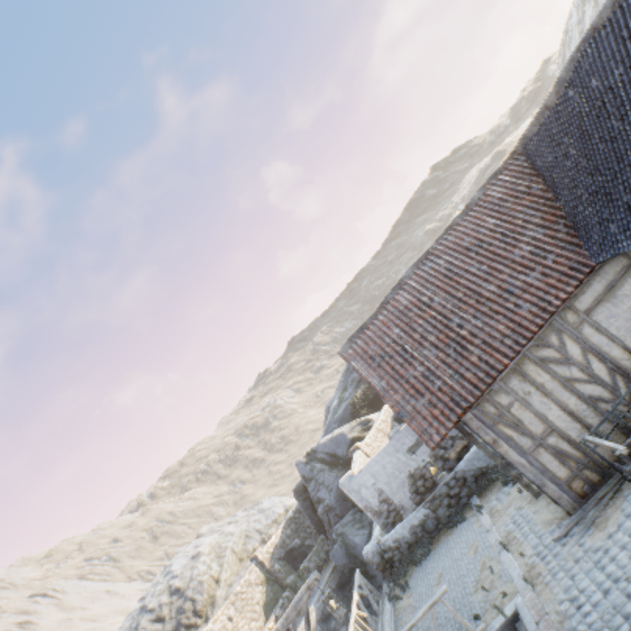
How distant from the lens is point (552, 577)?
413 inches

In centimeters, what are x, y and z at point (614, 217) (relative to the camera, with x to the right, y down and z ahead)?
(566, -193, 997)

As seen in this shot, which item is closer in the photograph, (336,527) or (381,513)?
(381,513)

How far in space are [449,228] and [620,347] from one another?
531cm

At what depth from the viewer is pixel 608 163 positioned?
9793 millimetres

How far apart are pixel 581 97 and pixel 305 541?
2747 centimetres

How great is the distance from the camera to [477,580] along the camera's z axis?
12.9 meters

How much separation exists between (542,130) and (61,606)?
9480 centimetres

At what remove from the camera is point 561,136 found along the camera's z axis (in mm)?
11548

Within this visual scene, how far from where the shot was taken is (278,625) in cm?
1137

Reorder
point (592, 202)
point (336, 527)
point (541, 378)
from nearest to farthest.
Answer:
point (592, 202) → point (541, 378) → point (336, 527)

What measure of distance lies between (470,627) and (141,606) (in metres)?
30.9

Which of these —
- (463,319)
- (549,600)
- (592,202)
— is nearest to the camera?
(549,600)

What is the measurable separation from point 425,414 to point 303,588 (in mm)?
4824

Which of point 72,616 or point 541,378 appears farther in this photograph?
point 72,616

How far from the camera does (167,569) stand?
120 ft

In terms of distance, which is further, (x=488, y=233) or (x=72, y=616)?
(x=72, y=616)

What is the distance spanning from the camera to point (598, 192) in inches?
408

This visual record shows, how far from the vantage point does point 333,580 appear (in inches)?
1003

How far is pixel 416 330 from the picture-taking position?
13.5 metres

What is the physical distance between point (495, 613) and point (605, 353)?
5.83m

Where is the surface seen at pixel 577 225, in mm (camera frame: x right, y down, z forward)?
(5883, -2118, 11791)

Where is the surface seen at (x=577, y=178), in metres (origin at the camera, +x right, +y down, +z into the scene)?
(5.68, -3.07, 11.29)
